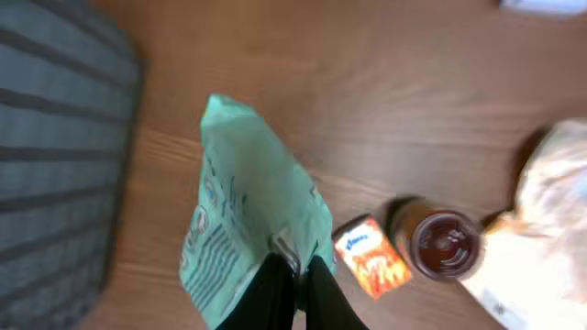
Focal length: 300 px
please estimate depth for pixel (61, 134)
Depth: 236 millimetres.

In this picture, how far from the camera is pixel (481, 175)?
The camera is 331 millimetres from pixel (481, 175).

the camera and pixel (509, 29) more than 200 millimetres apart? Reply YES or NO.
YES

Could you estimate how far pixel (161, 280) is from the camera?
Maybe 365 millimetres.

Which sits in front relative to the camera, pixel (55, 24) or pixel (408, 167)?
Looks like pixel (55, 24).

Between pixel (408, 167) and pixel (271, 287), what's the distance?
Approximately 300 millimetres.

How far back from the lens is pixel (271, 287)?
I'd say 71 millimetres.

What's the spatial distance between pixel (161, 280) and pixel (55, 24)?
Best guess: 288 millimetres.

